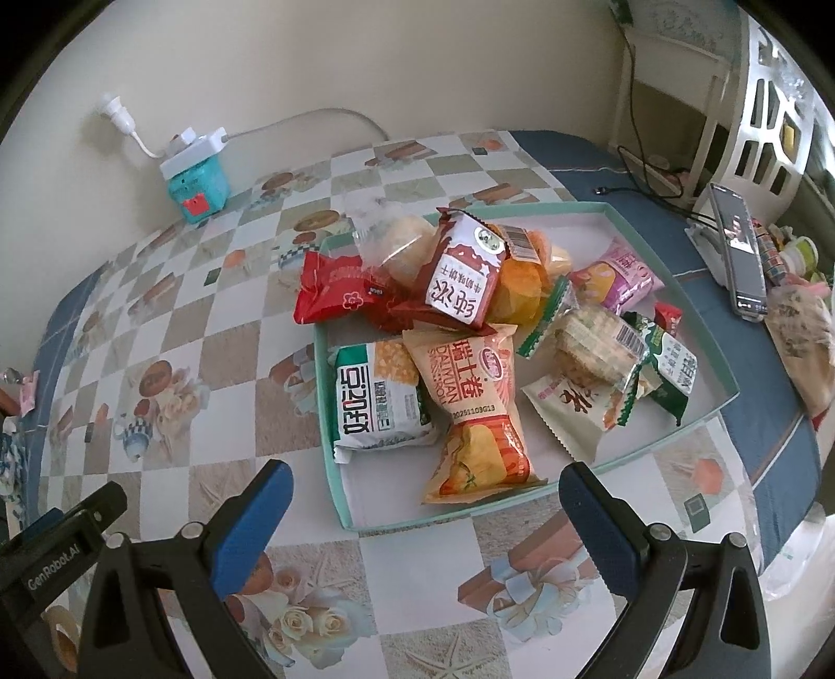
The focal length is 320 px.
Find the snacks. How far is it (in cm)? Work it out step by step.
Position in the image: (470, 324)
Opposite edges: (428, 261), (494, 291)
Size in the image = sqrt((494 - 428)^2 + (291 - 261)^2) = 72 px
True size: about 4.2 cm
Depth = focal length * true size / size in the image = 320 * 4.2 / 72 = 18.7 cm
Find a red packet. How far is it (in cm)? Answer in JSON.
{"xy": [334, 293], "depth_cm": 19.3}
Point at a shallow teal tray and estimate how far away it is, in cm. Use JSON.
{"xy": [334, 470], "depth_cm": 16.5}
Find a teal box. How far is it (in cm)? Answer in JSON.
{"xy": [199, 191], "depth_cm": 33.5}
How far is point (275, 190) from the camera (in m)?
0.38
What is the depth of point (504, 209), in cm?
26.7
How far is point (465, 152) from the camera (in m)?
0.39
